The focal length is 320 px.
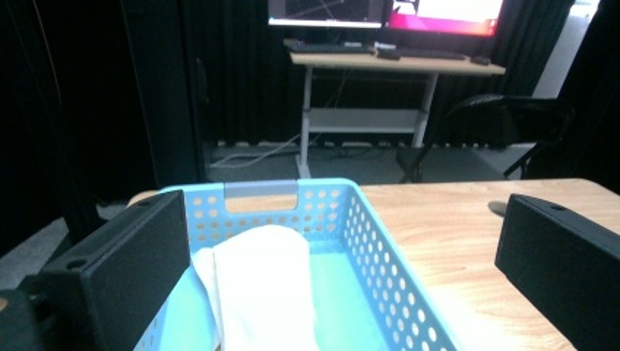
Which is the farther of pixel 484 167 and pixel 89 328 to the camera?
pixel 484 167

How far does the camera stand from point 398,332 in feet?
0.86

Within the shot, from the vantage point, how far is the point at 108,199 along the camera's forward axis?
4.371 feet

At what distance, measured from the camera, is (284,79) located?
2.06 m

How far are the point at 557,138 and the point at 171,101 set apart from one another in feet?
4.67

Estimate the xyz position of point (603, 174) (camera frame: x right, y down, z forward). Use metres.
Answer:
(1.246, -0.005, 1.340)

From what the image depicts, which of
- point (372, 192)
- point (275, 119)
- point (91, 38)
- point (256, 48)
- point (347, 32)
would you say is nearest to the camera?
point (372, 192)

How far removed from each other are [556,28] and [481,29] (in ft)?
2.81

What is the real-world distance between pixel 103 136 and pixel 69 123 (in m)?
0.11

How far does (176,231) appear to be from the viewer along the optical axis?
86 millimetres

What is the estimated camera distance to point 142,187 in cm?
133.7

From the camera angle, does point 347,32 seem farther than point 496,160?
No

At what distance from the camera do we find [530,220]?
80mm

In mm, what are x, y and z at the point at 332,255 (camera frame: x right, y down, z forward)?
(26, 93, 373)

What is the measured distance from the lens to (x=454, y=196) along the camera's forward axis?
0.51m

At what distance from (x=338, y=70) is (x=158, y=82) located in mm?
1083

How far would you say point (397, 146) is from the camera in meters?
2.42

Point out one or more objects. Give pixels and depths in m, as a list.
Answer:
- cloth (265, 285): 0.262 m
- basket (388, 269): 0.278 m
